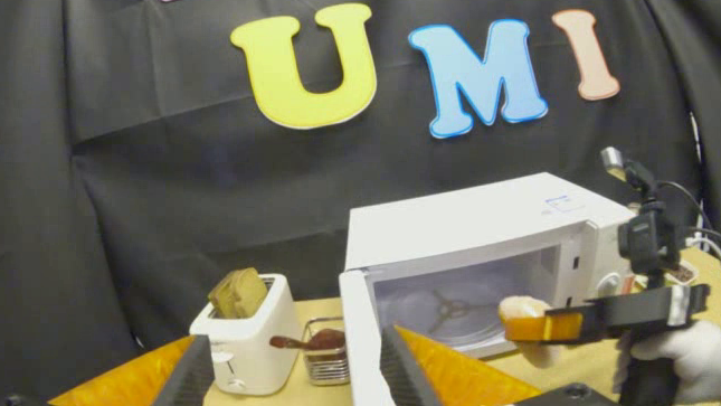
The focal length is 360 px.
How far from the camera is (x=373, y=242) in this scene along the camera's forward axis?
534 millimetres

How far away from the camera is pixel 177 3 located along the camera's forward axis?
0.708 meters

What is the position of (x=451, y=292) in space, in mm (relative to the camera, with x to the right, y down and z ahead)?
(191, 208, 701)

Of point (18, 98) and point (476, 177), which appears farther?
point (476, 177)

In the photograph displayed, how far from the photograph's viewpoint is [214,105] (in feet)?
2.456

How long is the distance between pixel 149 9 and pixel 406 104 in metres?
0.748

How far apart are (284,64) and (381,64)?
237 mm

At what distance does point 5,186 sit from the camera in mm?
459

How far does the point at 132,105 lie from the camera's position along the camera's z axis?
705mm

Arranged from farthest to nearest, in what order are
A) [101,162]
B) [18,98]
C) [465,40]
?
[465,40], [101,162], [18,98]

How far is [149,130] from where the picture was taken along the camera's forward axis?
71.9cm

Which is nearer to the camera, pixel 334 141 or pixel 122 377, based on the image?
pixel 122 377

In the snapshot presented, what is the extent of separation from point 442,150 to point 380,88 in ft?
0.750

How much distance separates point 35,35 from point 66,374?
96.8 centimetres

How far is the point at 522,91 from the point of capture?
858 millimetres

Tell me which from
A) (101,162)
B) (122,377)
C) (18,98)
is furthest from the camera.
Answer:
(101,162)

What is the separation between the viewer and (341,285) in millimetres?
428

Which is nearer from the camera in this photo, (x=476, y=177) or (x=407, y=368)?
(x=407, y=368)

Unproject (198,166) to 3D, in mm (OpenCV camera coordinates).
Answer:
(-374, -95, 762)

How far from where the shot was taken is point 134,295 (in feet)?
2.633

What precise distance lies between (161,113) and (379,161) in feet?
1.782

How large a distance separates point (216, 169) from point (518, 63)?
849 mm

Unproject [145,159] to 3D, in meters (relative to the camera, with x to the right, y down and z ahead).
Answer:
(-0.504, -0.113, 0.728)
